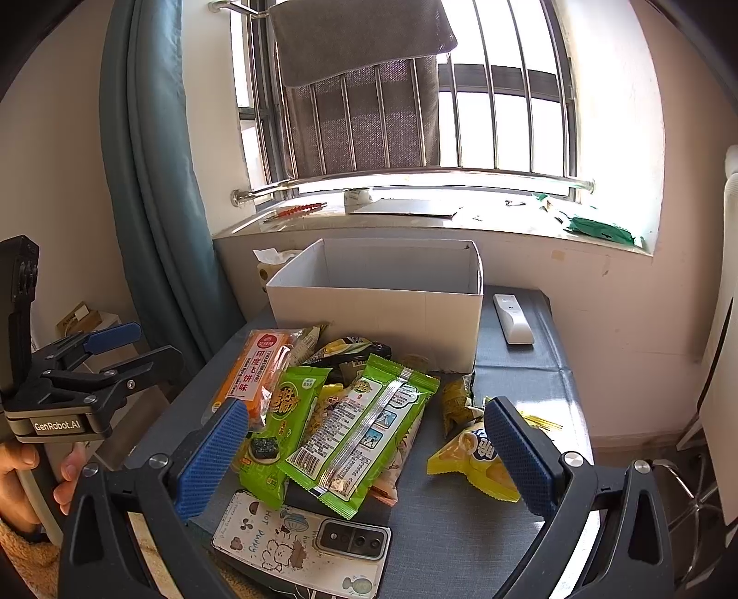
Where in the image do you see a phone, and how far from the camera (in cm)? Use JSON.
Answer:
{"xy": [302, 539], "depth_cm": 19.1}

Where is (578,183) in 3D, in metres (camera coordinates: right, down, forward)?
(0.732, -0.461, 0.679)

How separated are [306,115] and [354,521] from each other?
1186mm

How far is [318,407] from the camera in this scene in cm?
27.6

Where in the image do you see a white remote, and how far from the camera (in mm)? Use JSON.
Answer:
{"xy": [513, 318], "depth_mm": 405}

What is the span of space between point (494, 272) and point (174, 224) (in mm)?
782

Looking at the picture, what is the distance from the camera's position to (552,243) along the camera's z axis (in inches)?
18.52

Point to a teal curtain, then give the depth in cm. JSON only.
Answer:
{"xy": [152, 184], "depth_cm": 51.9}

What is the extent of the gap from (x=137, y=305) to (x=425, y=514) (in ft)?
3.566

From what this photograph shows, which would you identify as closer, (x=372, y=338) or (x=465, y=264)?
(x=372, y=338)

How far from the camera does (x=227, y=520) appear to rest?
0.203 meters

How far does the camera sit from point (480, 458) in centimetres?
21.2

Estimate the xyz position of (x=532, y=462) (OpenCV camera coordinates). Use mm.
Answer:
(52, 44, 68)

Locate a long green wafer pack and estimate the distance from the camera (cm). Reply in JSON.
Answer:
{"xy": [365, 424], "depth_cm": 22.9}

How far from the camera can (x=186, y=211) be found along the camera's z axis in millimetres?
595

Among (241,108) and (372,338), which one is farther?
(241,108)

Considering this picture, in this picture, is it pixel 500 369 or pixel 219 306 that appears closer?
pixel 500 369

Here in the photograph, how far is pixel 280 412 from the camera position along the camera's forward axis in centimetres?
27.1

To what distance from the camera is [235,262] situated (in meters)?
0.760

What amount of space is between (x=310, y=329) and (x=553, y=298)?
0.518 m

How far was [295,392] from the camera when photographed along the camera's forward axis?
0.273m

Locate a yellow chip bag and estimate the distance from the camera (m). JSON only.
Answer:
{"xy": [475, 461], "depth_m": 0.214}
